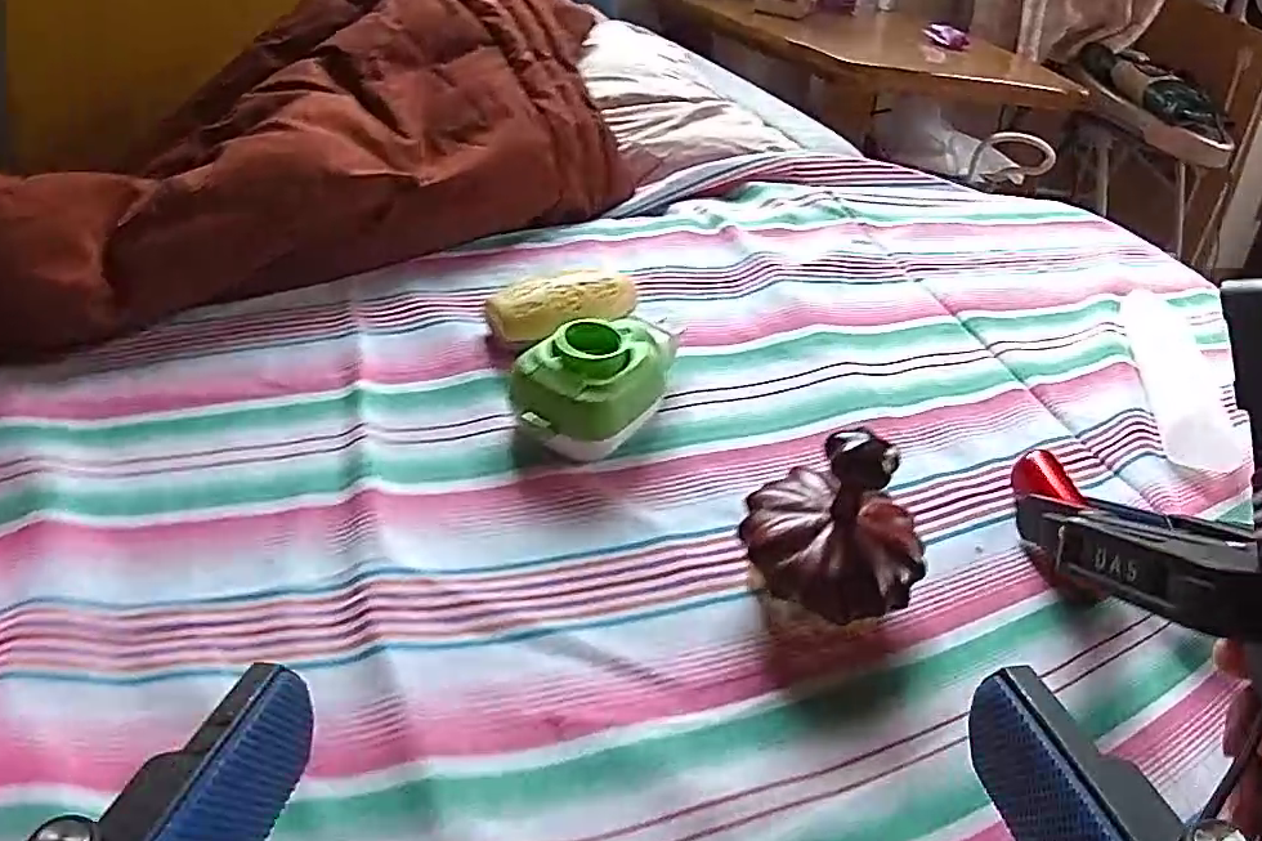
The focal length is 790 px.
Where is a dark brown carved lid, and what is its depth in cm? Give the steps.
Pixel: (833, 549)
Endpoints: (745, 553), (906, 513)
Size in the image = √((906 - 745)² + (553 - 513)²) = 166 px
Real size ≈ 5.3 cm
Depth = focal length · real size / size in the image = 790 · 5.3 / 166 = 25.2 cm
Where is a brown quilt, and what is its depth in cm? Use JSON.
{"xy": [338, 130], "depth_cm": 39.1}
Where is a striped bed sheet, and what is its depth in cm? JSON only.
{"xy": [518, 671], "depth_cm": 23.4}
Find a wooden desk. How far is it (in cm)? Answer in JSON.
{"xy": [866, 47], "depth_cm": 93.3}
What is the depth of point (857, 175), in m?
0.58
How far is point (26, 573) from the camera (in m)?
0.22
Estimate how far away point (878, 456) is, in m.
0.23
